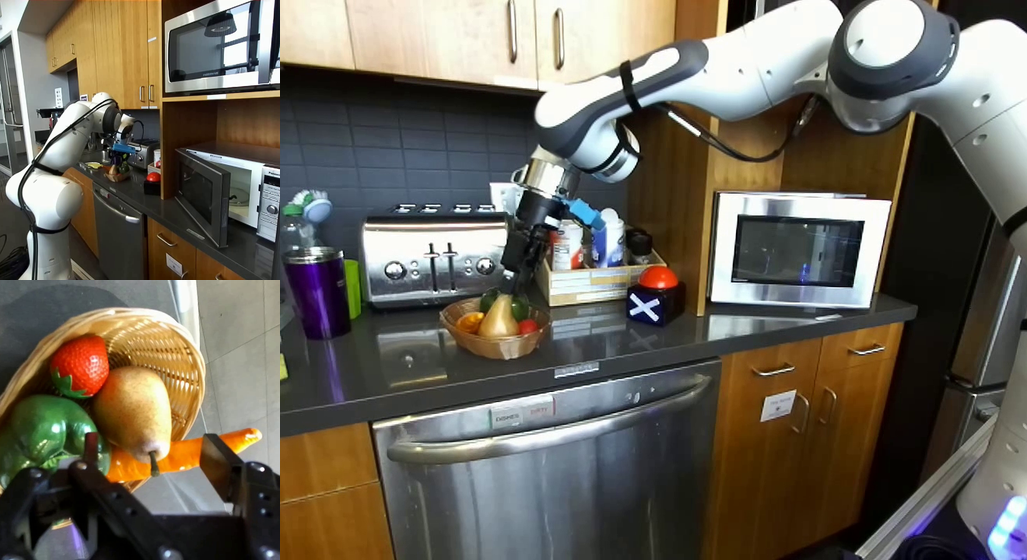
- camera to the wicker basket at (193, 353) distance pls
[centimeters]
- Roughly 20.8 centimeters from the viewpoint.
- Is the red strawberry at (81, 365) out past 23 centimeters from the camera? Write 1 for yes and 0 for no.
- 0
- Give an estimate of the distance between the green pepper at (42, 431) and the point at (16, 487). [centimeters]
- Best guess: 7.4 centimeters.
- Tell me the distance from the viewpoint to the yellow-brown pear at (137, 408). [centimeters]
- Estimated at 19.9 centimeters.
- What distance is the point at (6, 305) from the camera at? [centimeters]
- Roughly 19.5 centimeters.
